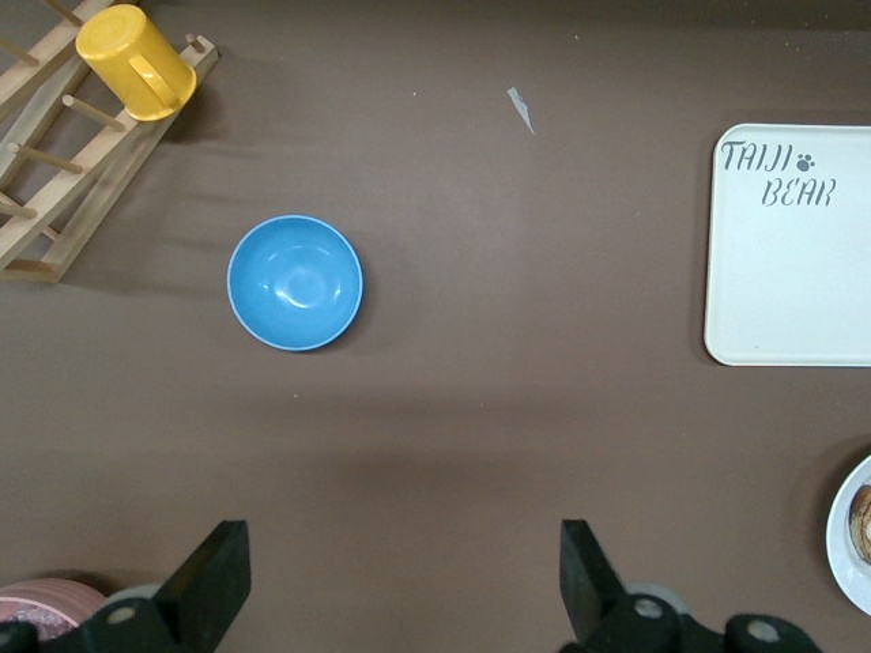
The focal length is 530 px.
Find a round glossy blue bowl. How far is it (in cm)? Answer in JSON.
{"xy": [294, 272], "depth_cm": 56.0}
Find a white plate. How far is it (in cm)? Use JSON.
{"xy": [791, 197], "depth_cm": 58.0}
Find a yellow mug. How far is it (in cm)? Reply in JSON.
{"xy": [119, 41], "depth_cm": 44.0}
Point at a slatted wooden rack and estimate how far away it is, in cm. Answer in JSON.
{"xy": [49, 71], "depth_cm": 51.8}
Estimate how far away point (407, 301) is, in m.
0.580
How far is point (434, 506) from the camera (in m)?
0.598
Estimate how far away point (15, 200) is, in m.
0.562
